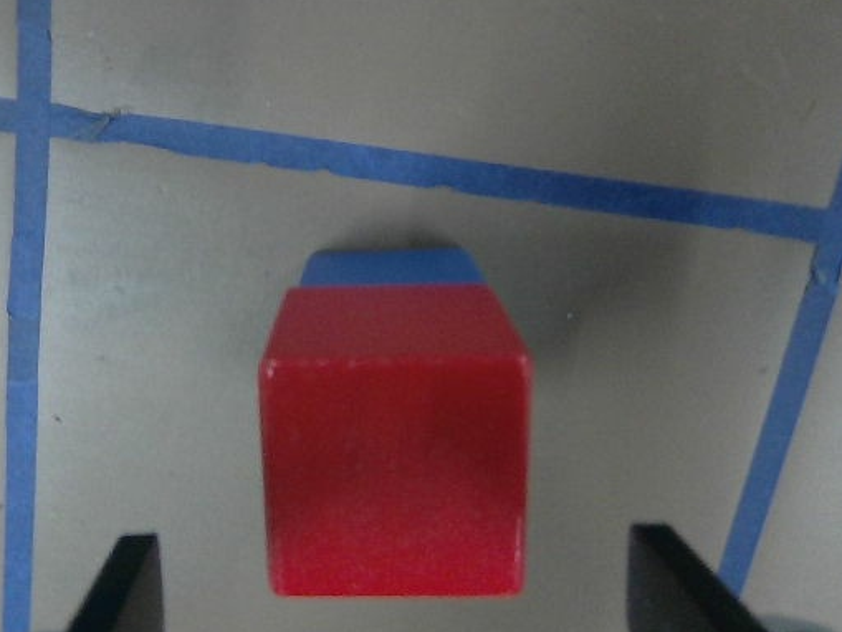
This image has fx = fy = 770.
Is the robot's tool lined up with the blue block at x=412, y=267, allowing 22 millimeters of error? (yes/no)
No.
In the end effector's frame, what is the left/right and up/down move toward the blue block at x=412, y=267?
9 millimeters right, 53 millimeters up.
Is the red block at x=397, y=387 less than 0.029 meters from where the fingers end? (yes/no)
No.
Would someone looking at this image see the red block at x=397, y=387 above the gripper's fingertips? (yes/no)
Yes.
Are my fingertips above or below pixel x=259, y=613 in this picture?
Above.
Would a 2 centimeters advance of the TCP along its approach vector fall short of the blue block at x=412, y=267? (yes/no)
Yes.
